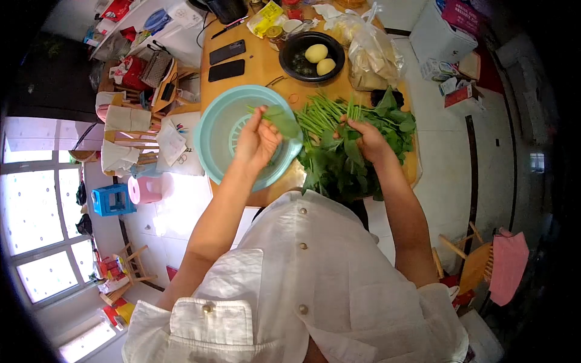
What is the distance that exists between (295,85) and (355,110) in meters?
0.277

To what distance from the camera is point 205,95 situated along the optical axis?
0.642 m

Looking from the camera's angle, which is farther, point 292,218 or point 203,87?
point 203,87

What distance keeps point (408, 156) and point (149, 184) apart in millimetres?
2081

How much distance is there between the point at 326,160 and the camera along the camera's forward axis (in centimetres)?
38.3

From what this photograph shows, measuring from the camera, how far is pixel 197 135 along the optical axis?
539mm

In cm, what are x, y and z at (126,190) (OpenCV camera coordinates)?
(-188.2, 16.2, 165.5)

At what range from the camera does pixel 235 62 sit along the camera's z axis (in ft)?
2.030

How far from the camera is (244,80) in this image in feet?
2.003

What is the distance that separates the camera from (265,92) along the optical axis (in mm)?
478

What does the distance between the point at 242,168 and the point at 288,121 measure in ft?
0.378

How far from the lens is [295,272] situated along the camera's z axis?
0.601 ft

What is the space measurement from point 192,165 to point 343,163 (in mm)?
885

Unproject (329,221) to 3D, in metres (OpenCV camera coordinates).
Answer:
(0.073, 0.068, 0.275)

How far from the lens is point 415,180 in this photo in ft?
1.727

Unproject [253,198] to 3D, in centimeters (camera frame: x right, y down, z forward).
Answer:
(-9.8, 7.0, 62.3)

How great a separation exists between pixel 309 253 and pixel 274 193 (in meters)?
0.419

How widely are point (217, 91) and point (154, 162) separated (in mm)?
760

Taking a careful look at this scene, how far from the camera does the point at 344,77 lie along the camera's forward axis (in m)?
0.547
